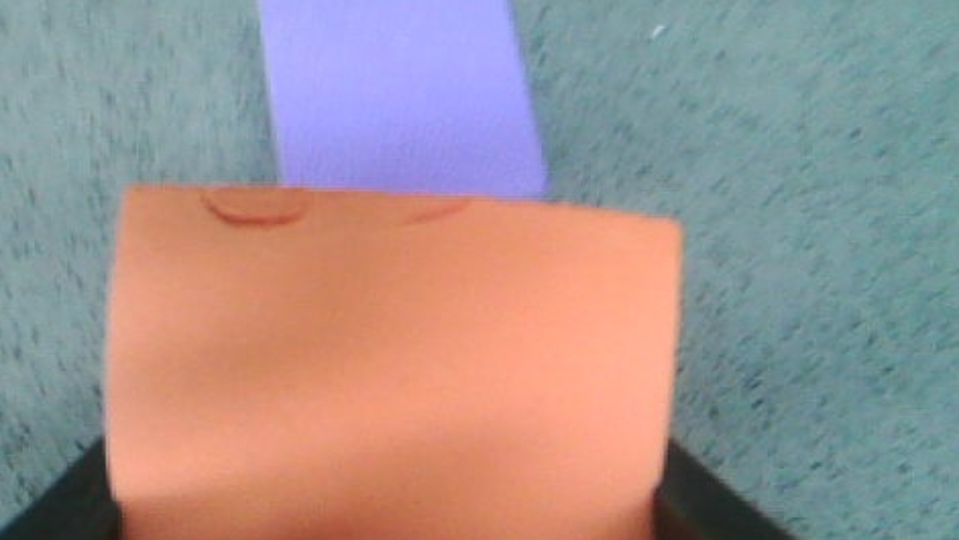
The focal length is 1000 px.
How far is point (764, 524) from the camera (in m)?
0.093
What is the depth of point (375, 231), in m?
0.099
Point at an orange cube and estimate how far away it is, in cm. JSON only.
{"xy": [396, 492], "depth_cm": 9.6}
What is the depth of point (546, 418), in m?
0.099
